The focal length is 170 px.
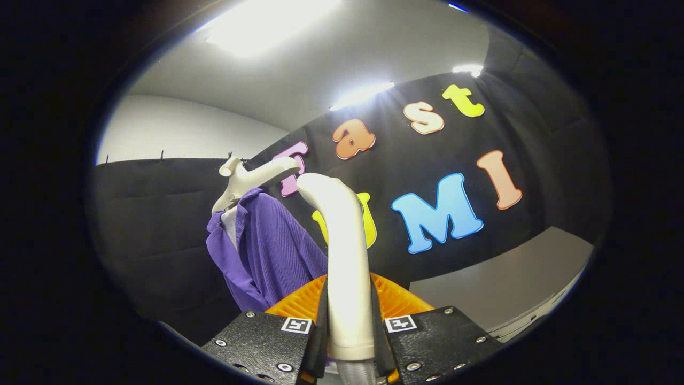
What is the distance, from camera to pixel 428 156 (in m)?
0.722

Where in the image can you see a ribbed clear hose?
(352,371)

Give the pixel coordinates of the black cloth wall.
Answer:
(160, 224)

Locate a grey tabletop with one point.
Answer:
(513, 283)

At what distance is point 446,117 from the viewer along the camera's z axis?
0.687 meters

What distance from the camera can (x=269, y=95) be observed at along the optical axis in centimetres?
199.8

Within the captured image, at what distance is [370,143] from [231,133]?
6.647 feet

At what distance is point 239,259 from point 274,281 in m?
0.126

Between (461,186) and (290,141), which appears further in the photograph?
(290,141)

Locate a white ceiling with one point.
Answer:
(342, 58)

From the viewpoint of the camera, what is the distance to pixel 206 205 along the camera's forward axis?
2.758 feet

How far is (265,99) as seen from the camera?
205.0 cm

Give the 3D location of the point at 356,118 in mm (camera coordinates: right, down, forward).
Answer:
(50, -531, 903)

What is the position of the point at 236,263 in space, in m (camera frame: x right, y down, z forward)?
(-0.263, 0.175, 0.332)

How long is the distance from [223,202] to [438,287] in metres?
0.667

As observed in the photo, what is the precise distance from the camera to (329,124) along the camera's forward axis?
95.9cm

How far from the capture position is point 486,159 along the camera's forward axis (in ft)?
1.950

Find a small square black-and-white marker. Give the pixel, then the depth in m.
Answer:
(297, 323), 0.059 m

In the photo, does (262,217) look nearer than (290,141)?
Yes

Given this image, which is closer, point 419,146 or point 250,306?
point 250,306

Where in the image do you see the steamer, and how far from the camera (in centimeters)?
(345, 256), 11.6 centimeters

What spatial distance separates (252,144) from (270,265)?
247.5 centimetres

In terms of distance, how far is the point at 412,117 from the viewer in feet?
2.511
